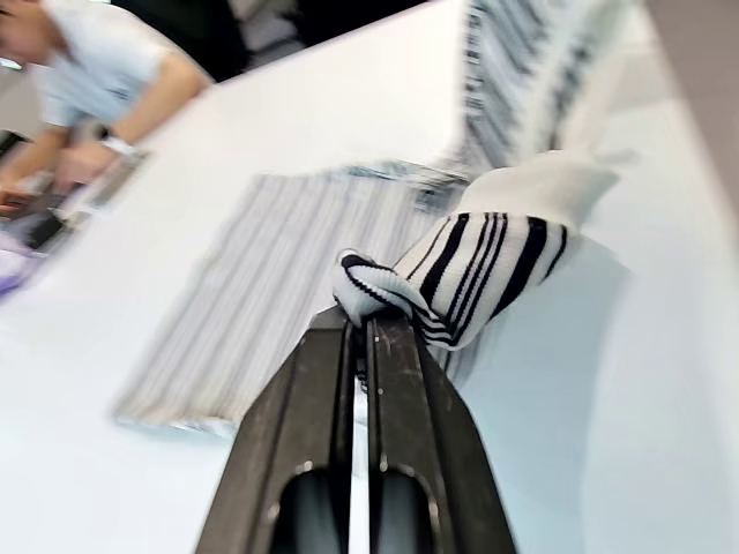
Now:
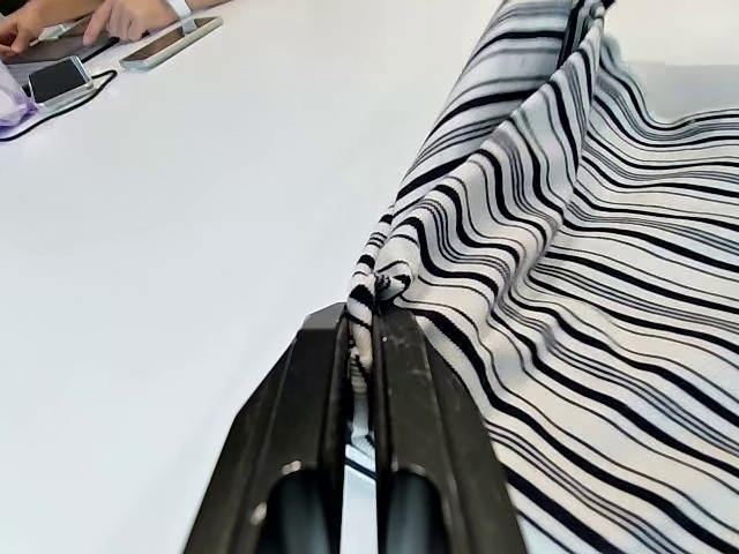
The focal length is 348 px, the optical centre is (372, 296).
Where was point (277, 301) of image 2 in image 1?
[196, 338]
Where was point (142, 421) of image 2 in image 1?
[125, 427]
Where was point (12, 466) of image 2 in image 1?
[54, 475]
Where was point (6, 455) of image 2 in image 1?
[49, 471]
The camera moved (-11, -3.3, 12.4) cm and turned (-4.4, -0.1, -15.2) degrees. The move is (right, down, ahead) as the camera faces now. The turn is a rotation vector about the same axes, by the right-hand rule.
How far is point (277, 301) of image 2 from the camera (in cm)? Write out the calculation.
In image 1: (196, 338)
Lens distortion: small
Corrected for the turn = (196, 338) rotated by (4.4, 0.1, 15.2) degrees = (196, 264)
Shift in x = 196 − 277 = -81 px
Pixels from centre = 196 − 372 = -176 px
Depth = (focal length × move right − pixels from centre × move ahead) / shift = (348 × (-11) − (-176) × 12.4) / (-81) = (-3828 − (-2182.4)) / (-81) = -1645.6 / (-81) = 20.3 cm
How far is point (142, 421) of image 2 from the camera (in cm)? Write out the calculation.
In image 1: (125, 427)
Lens distortion: small
Corrected for the turn = (125, 427) rotated by (4.4, 0.1, 15.2) degrees = (109, 330)
Shift in y = 330 − 421 = -91 px
Pixels from centre = 330 − 296 = 34 px
Depth = (focal length × move down − pixels from centre × move ahead) / shift = (348 × (-3.3) − 34 × 12.4) / (-91) = (-1148.4 − 421.6) / (-91) = -1570 / (-91) = 17.3 cm
